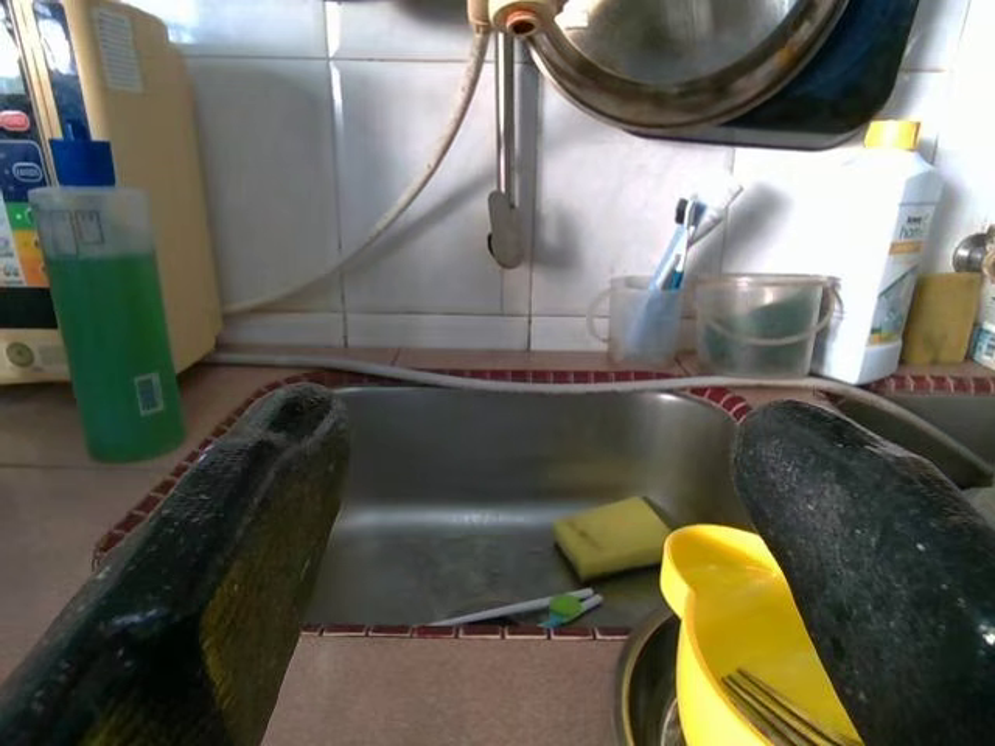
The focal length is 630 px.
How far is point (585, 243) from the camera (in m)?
0.63
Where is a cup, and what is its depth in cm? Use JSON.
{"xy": [644, 317], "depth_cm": 58.5}
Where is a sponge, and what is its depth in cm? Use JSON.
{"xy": [616, 536], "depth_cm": 56.4}
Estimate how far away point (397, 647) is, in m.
0.26
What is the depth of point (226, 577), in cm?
6.0
